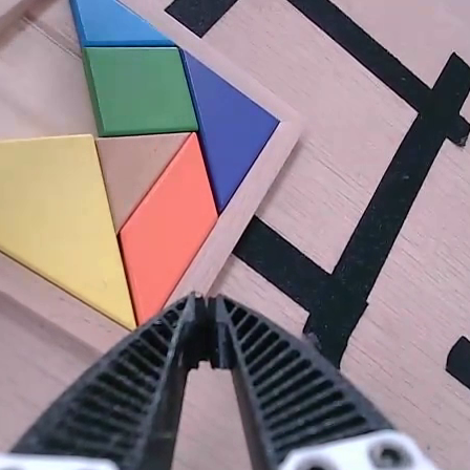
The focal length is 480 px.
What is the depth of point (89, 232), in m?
0.15
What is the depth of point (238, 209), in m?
0.18
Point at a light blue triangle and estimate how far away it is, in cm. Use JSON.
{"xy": [106, 23], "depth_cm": 18.0}
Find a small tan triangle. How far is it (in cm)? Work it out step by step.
Position in the image: (134, 161)
Edge pixels: (97, 141), (153, 183)
Apparent size = sqrt((153 - 97)^2 + (183 - 141)^2) = 70 px
Actual size ≈ 2.4 cm
Distance = focal length * actual size / apparent size = 480 * 2.4 / 70 = 16.5 cm
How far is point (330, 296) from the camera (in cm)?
18.9
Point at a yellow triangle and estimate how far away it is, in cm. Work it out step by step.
Position in the image: (29, 196)
Edge pixels: (11, 258), (85, 136)
Apparent size = sqrt((85 - 11)^2 + (258 - 136)^2) = 143 px
Actual size ≈ 4.8 cm
Distance = focal length * actual size / apparent size = 480 * 4.8 / 143 = 16.1 cm
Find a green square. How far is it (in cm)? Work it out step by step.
Position in the image: (139, 89)
Edge pixels: (90, 92), (186, 86)
Apparent size = sqrt((186 - 90)^2 + (92 - 86)^2) = 96 px
Actual size ≈ 3.6 cm
Distance = focal length * actual size / apparent size = 480 * 3.6 / 96 = 18.0 cm
